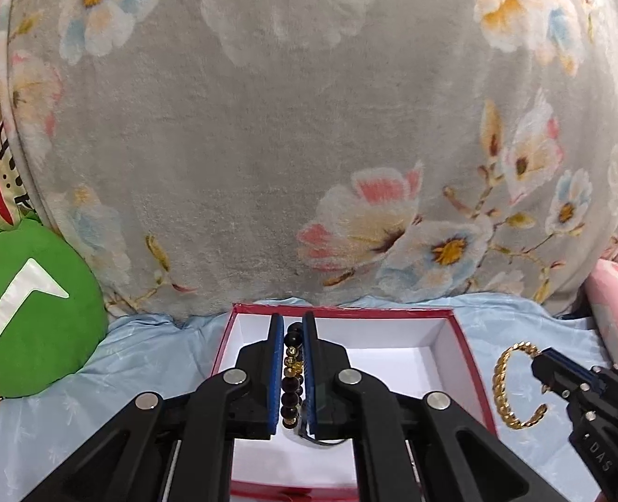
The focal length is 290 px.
Question: Find the depth of the spot at (x=151, y=111).
Answer: roughly 11.0 inches

Question: Using depth, how far is the spot at (x=250, y=302) from the spot at (x=444, y=169)?
Answer: roughly 14.9 inches

Question: Estimate how far from the lens the spot at (x=395, y=198) is.
Answer: roughly 15.0 inches

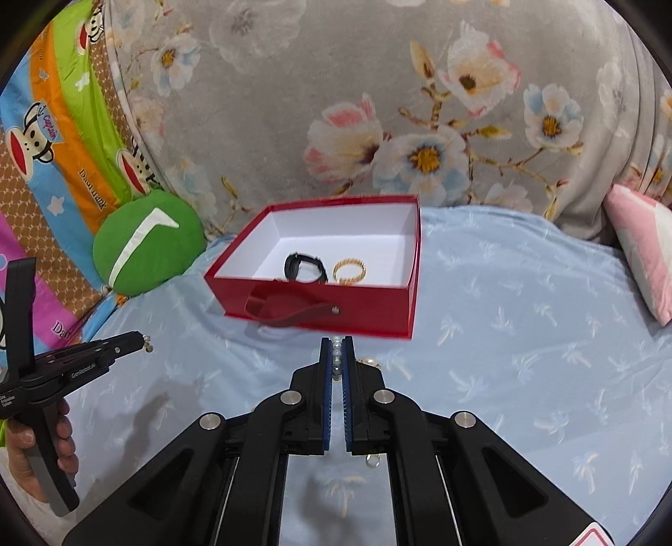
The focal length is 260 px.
Question: Find the depth of the spot at (x=347, y=330).
Answer: roughly 14.3 inches

Question: Using depth, how far is the spot at (x=206, y=149) from the spot at (x=473, y=135)?
Answer: roughly 23.9 inches

Question: Estimate how far from the lens the spot at (x=306, y=439) is.
Answer: roughly 2.6 inches

